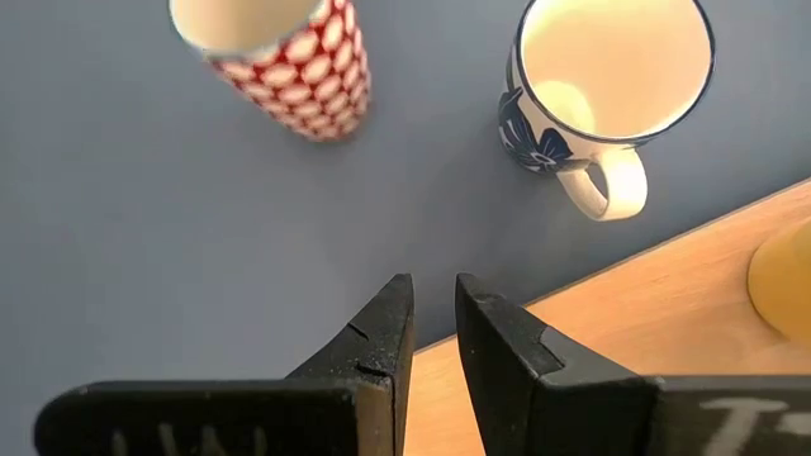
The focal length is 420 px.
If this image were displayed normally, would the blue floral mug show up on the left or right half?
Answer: right
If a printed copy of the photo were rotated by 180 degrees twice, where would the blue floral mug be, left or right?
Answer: right
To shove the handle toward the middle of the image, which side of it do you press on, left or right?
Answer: right
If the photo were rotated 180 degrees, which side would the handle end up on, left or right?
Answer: left
